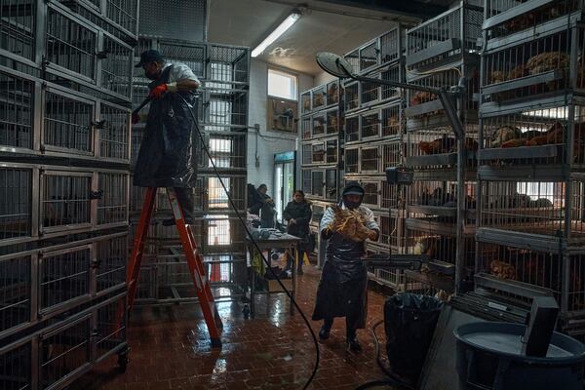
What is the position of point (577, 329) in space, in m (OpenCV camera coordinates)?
(1.96, 0.92, 3.07)

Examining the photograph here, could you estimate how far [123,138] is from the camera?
3.68 meters

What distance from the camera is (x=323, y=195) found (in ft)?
28.0

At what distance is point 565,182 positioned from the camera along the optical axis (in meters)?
2.96

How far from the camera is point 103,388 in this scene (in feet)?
11.1

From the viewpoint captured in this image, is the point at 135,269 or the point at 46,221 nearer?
the point at 46,221

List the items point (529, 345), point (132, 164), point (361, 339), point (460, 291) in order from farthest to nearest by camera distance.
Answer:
point (132, 164)
point (361, 339)
point (460, 291)
point (529, 345)

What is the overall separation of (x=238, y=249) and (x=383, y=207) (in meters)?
2.18

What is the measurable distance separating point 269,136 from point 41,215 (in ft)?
33.4

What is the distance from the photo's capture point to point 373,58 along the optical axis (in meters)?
6.82

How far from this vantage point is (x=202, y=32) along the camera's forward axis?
239 inches

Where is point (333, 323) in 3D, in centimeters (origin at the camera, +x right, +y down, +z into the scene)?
(47, 146, 511)

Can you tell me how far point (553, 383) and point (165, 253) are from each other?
4.43 meters

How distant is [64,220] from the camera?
2.93 meters

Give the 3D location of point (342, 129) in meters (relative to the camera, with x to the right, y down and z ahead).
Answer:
(0.89, -1.17, 7.93)

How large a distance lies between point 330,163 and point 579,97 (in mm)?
5425

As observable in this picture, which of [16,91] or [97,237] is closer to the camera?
[16,91]

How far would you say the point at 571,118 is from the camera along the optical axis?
2928mm

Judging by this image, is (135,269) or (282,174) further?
(282,174)

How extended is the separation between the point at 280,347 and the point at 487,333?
2.18m

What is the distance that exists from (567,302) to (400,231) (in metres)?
2.92

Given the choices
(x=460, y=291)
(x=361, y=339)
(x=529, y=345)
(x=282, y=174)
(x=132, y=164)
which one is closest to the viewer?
(x=529, y=345)

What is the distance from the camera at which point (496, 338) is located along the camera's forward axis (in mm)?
2645
